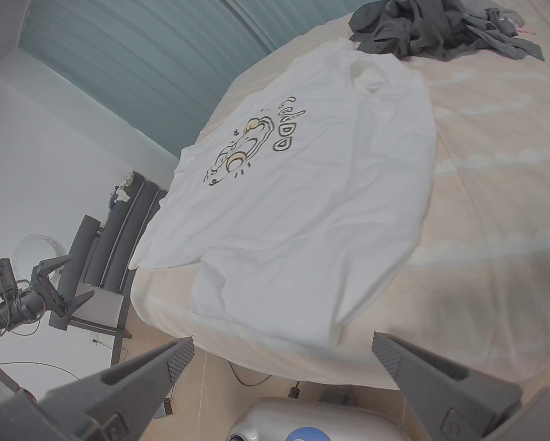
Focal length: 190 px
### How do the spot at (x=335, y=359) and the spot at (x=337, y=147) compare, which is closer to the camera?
The spot at (x=335, y=359)

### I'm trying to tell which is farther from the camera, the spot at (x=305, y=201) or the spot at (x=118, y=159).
The spot at (x=118, y=159)

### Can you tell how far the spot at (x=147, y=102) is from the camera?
1.535 m

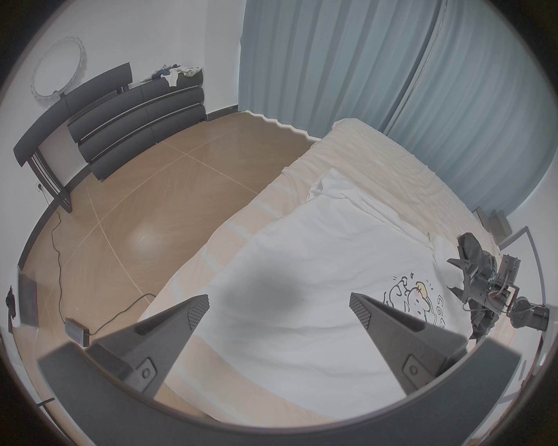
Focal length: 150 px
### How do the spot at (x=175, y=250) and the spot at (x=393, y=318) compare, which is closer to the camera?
The spot at (x=393, y=318)

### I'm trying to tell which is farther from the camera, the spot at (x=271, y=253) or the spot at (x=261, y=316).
The spot at (x=271, y=253)

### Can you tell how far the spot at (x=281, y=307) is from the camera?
0.205 m

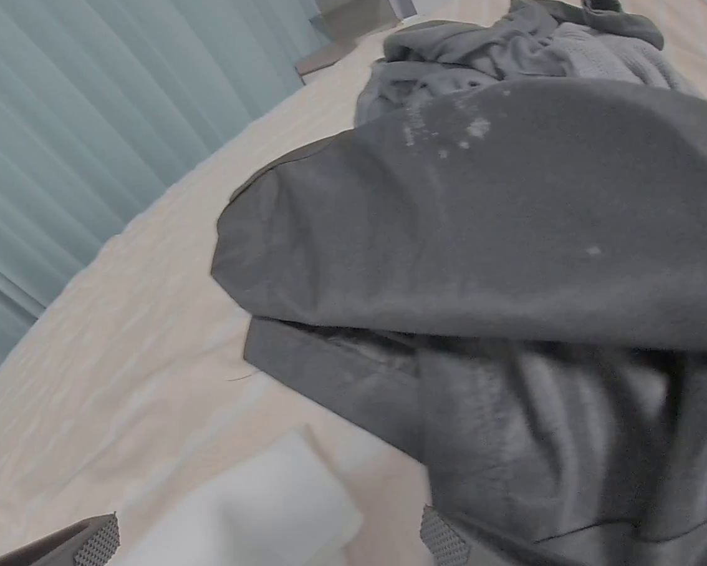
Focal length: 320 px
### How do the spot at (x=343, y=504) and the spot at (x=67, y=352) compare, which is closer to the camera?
The spot at (x=343, y=504)

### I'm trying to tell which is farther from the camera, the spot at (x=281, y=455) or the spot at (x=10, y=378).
The spot at (x=10, y=378)

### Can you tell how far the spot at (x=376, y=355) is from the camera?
0.159 m

